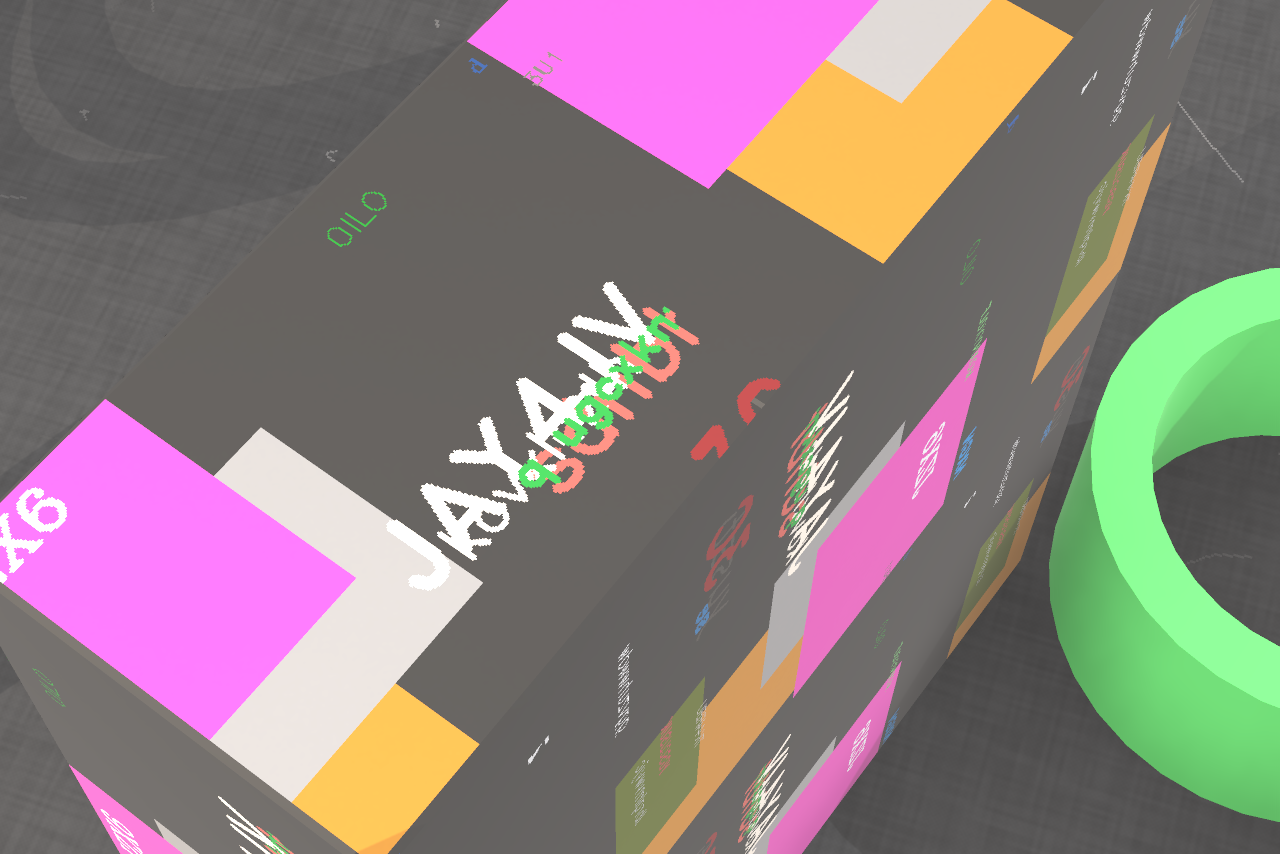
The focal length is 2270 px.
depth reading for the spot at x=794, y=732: 35.6 centimeters
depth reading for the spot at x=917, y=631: 40.4 centimeters
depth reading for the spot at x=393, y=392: 23.8 centimeters
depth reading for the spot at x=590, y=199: 25.1 centimeters
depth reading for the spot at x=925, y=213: 25.0 centimeters
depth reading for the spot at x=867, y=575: 33.5 centimeters
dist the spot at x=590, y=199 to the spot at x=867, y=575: 10.4 centimeters
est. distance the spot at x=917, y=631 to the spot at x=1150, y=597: 4.4 centimeters
